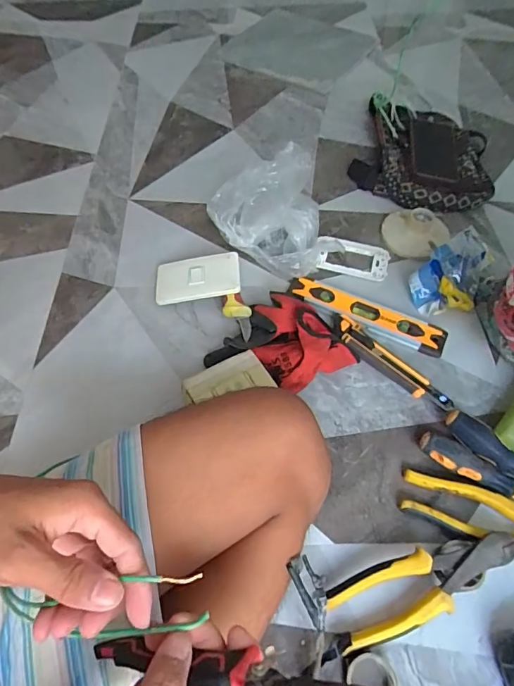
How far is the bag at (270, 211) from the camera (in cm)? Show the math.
Opposite edges: (289, 142), (289, 279)
Real size ≈ 18.9 cm
Apparent size = 279 - 142 = 137 px
Focal length ≈ 440 px
Distance = focal length * real size / apparent size = 440 * 18.9 / 137 = 60.7 cm
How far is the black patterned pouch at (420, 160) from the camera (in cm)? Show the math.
Opposite edges: (353, 159), (487, 201)
Real size ≈ 24.8 cm
Apparent size = sqrt((487 - 353)^2 + (201 - 159)^2) = 140 px
Distance = focal length * real size / apparent size = 440 * 24.8 / 140 = 77.9 cm
